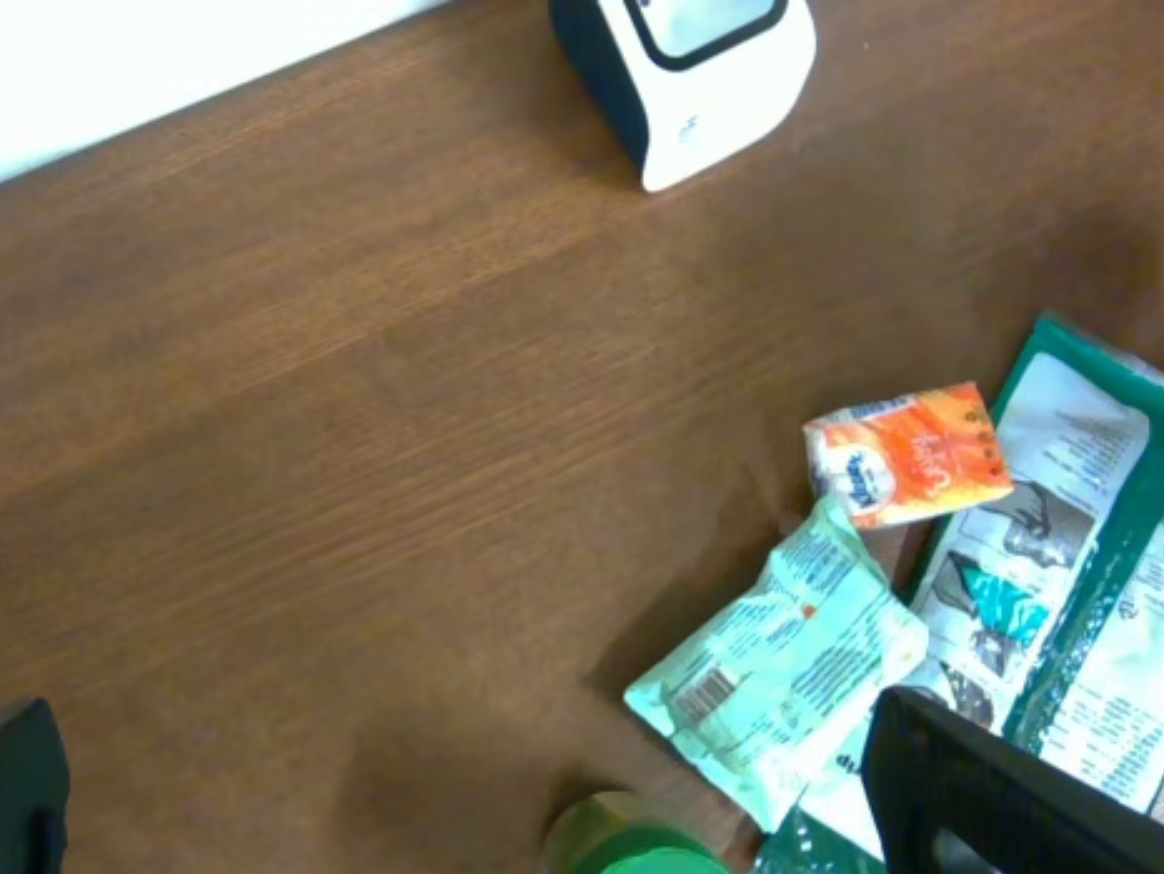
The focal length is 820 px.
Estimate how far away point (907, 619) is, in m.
0.332
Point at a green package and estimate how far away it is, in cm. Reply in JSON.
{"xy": [759, 692], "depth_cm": 34.0}
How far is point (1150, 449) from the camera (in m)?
0.375
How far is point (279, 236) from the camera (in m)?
0.402
